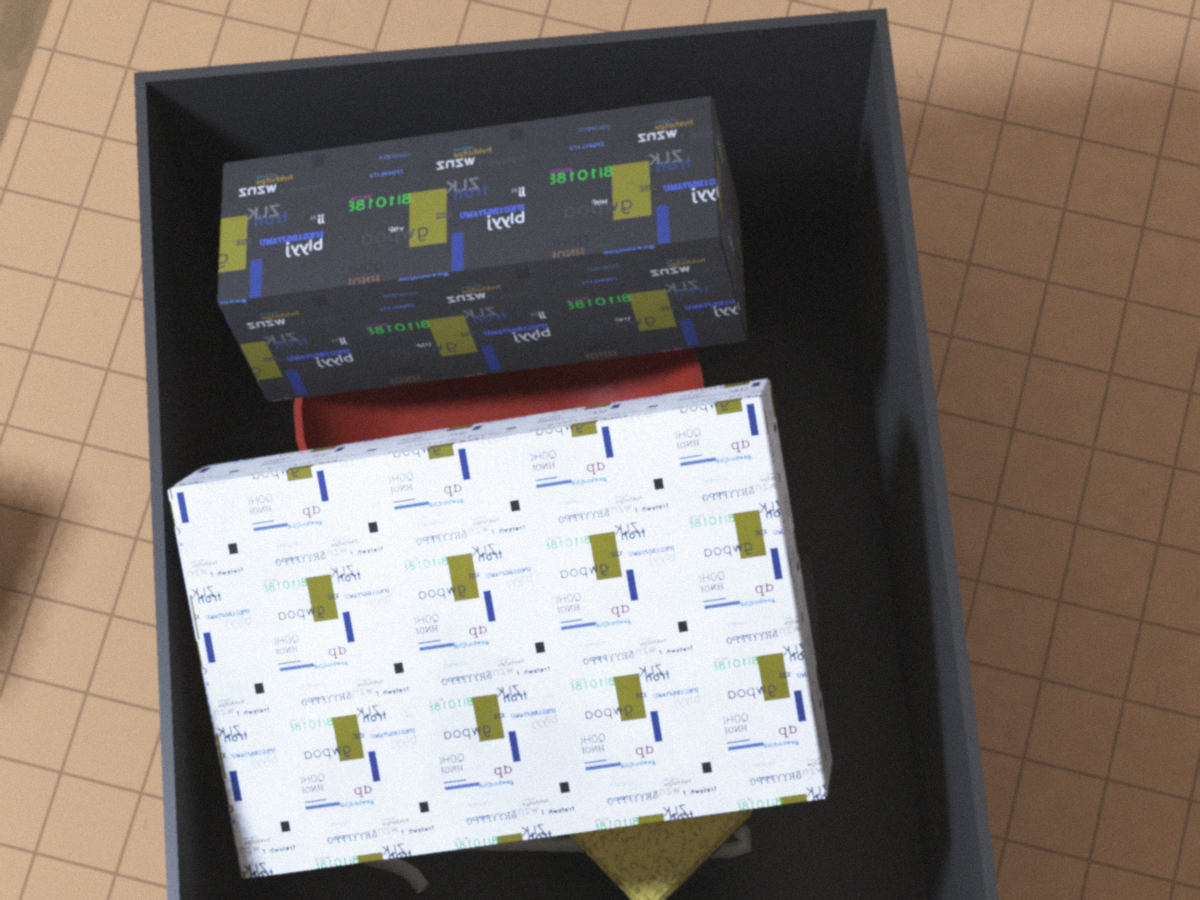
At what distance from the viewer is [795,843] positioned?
137.8cm

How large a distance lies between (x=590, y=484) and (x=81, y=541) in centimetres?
34.7

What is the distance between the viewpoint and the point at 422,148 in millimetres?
1248

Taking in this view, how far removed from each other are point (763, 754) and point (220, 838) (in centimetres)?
24.5

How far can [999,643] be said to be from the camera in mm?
1410

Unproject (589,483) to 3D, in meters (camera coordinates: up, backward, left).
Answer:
(-0.012, -1.176, 0.004)

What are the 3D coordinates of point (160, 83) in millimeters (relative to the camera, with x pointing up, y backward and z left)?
(146, -1265, 175)

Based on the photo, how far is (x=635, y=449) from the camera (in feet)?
3.845

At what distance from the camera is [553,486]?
1.178m

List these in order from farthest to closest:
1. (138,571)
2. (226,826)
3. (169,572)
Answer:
(138,571) > (226,826) > (169,572)

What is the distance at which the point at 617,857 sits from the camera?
128.2 centimetres

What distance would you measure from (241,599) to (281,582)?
0.017 metres

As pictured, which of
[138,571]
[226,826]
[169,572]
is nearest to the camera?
[169,572]

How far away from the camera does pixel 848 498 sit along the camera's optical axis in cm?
142.8

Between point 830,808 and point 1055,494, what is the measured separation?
17.8 centimetres

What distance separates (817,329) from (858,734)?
0.624 feet

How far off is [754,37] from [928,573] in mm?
224

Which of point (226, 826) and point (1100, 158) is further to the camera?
point (1100, 158)

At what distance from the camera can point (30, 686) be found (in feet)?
4.637

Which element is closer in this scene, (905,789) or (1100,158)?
(905,789)

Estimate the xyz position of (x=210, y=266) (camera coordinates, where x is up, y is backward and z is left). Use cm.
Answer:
(8.3, -143.8, 17.6)

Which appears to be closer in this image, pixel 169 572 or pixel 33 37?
pixel 169 572

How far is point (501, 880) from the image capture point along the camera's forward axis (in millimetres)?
1375
